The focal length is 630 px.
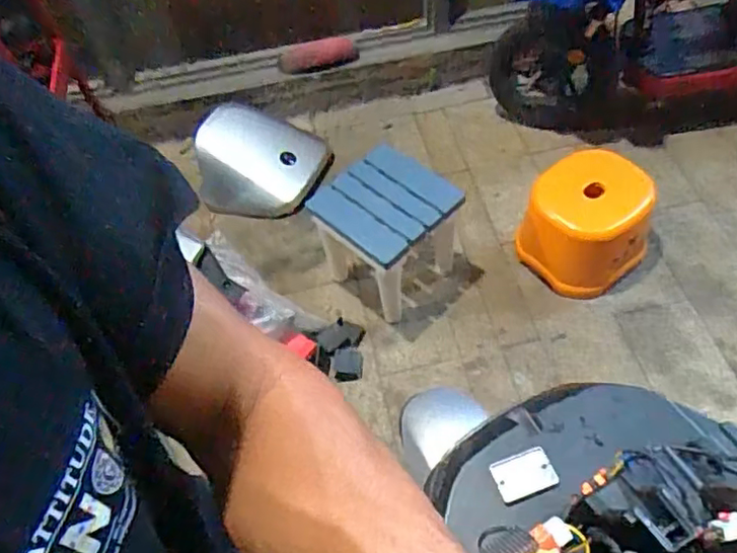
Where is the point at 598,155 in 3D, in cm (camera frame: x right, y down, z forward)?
(53.1, -27.9, 140.7)

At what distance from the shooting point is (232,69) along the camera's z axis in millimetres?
1621

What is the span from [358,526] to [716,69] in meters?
1.866

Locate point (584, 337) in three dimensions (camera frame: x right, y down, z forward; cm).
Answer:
(49.4, 14.0, 142.7)

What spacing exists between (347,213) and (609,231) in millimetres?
580

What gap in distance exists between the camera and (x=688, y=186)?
1.628m

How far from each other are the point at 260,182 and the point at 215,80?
31.6 centimetres

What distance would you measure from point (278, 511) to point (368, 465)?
46mm

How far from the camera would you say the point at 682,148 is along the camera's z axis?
169.1cm

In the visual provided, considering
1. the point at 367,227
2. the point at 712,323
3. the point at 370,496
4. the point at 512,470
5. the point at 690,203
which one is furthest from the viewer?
the point at 690,203

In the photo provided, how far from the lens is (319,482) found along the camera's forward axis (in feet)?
0.984

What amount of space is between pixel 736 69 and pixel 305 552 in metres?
1.911

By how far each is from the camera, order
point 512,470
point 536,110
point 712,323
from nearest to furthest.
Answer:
point 512,470 < point 712,323 < point 536,110

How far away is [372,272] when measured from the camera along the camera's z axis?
1.455 meters

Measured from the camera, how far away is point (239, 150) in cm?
163.7

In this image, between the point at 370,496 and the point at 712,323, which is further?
the point at 712,323

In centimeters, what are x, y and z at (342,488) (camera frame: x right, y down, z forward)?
(-1.2, 9.8, 30.0)

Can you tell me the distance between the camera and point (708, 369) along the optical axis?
1.347 m

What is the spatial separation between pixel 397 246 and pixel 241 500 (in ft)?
3.302

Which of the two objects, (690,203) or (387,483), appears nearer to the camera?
(387,483)

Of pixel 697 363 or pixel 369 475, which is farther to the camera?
pixel 697 363

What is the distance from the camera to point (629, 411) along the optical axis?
0.594 metres

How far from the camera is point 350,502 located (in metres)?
0.298
